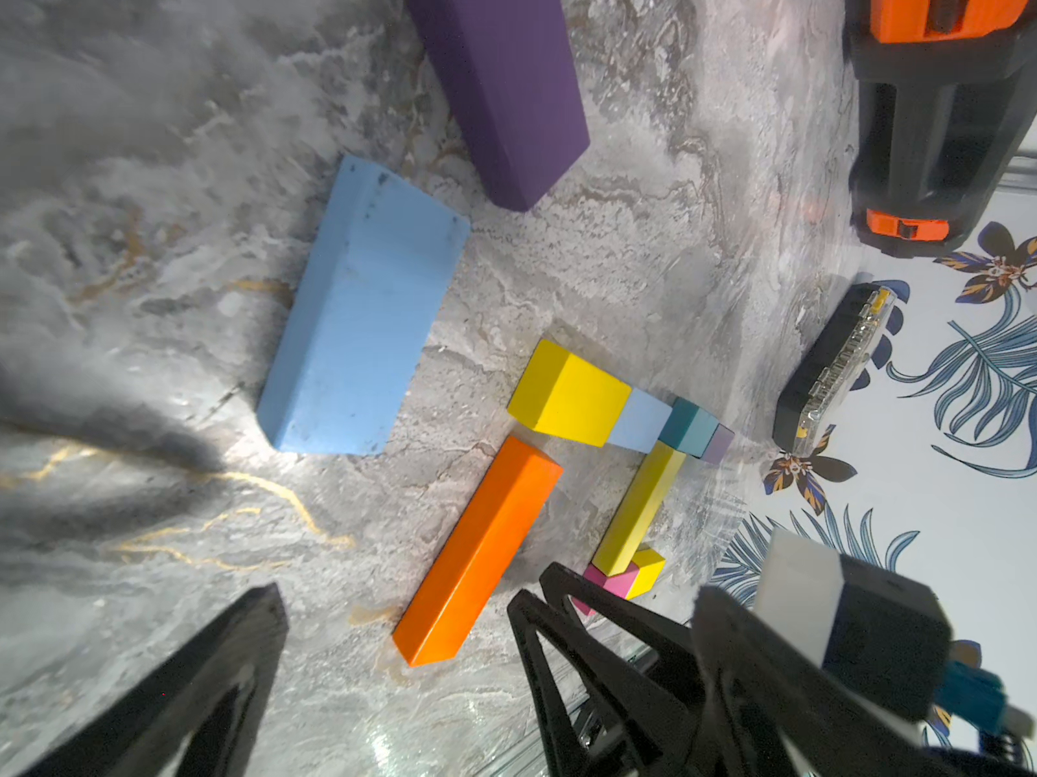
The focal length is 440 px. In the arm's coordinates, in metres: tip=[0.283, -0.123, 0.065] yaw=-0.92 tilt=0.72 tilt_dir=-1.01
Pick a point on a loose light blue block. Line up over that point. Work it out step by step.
Loose light blue block: at (361, 309)
Where the gripper would land: (365, 472)
Gap right in the image ≈ 0.000 m
Gap up in the image ≈ 0.054 m
Image right, in the arm's axes = (cos(yaw), sin(yaw)) = (cos(-0.92), sin(-0.92)) = (0.606, -0.796)
Image up, in the arm's axes = (-sin(yaw), cos(yaw)) = (0.796, 0.606)
Move = gap right × image right + gap up × image up = 0.000 × (0.606, -0.796) + 0.054 × (0.796, 0.606) = (0.043, 0.033) m
Target = tip + move = (0.283, -0.123) + (0.043, 0.033) = (0.326, -0.090) m
Length of the move = √(0.043² + 0.033²) = 0.054 m
Lined up before moving (within 0.02 m)? 0.054 ≥ 0.02, so no
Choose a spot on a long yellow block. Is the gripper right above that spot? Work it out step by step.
Long yellow block: at (640, 517)
Where the gripper would land: (365, 472)
Gap right in the image ≈ 0.166 m
Gap up in the image ≈ -0.127 m
Image right, in the arm's axes = (cos(yaw), sin(yaw)) = (cos(-0.92), sin(-0.92)) = (0.606, -0.796)
Image up, in the arm's axes = (-sin(yaw), cos(yaw)) = (0.796, 0.606)
Move = gap right × image right + gap up × image up = 0.166 × (0.606, -0.796) + (-0.127) × (0.796, 0.606) = (0.000, -0.209) m
Target = tip + move = (0.283, -0.123) + (0.000, -0.209) = (0.283, -0.332) m
Length of the move = √(0.000² + (-0.209)²) = 0.209 m
Lined up (within 0.02 m)? 0.209 ≥ 0.02, so no
